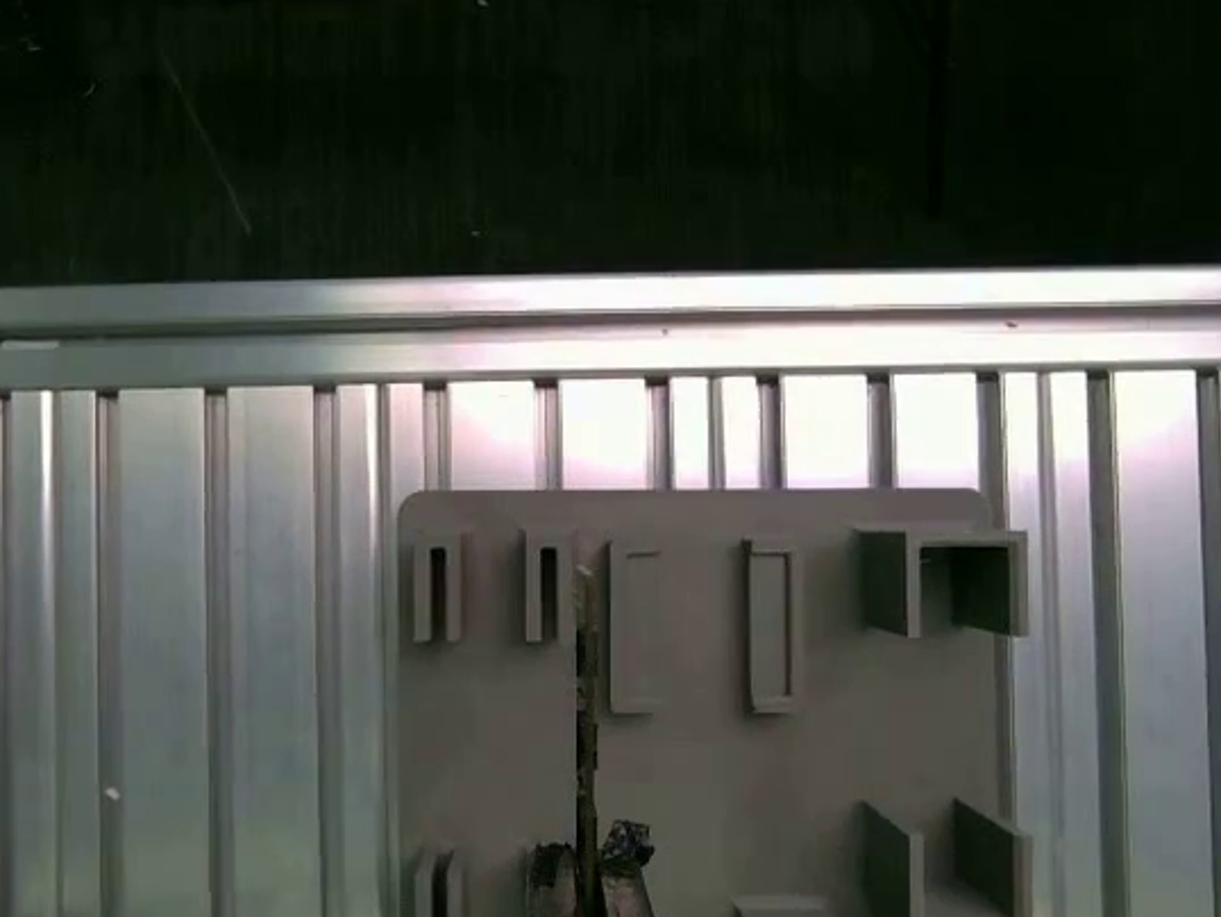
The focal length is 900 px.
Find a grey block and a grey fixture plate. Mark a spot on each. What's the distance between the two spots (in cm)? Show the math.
Grey block: at (963, 570), depth ≈ 30.4 cm
Grey fixture plate: at (806, 752), depth ≈ 31.1 cm
Gap across the image ≈ 8.2 cm
Depth gap = 31.1 - 30.4 = 0.7 cm
Total distance = √(gap across the image² + depth gap²) = √(8.2² + 0.7²) = 8.2 cm
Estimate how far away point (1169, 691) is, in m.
0.317
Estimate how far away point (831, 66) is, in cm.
110.9
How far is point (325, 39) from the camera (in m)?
1.111
